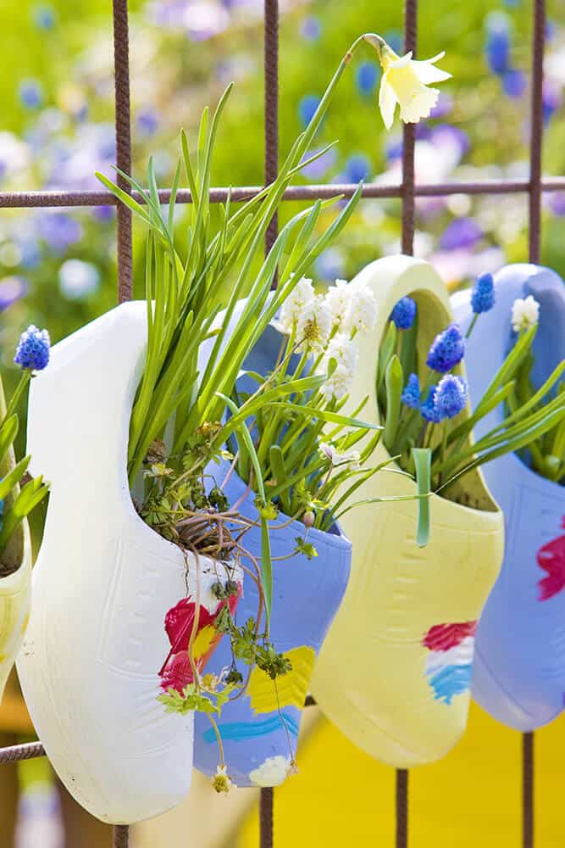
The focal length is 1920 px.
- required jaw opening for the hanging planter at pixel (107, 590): 10.8 centimeters
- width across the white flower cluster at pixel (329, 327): 5.4 centimeters
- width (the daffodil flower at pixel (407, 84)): 4.9 centimeters
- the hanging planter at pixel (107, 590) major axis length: 26.2 centimeters
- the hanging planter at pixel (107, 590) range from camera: 100.4 centimeters
